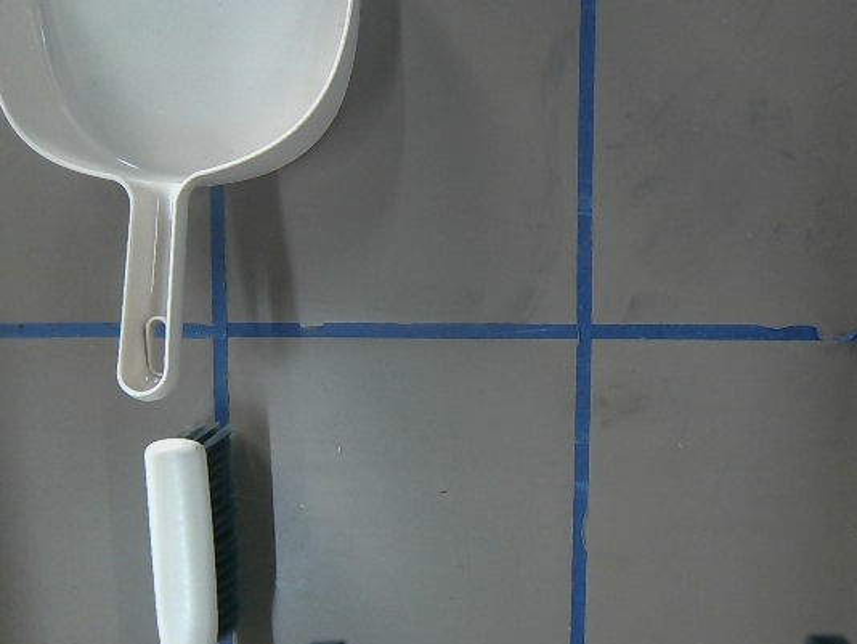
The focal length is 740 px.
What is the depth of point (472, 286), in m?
0.490
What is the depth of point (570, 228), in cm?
48.4
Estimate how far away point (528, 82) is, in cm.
47.6
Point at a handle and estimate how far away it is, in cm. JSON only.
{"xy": [158, 207], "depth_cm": 43.0}
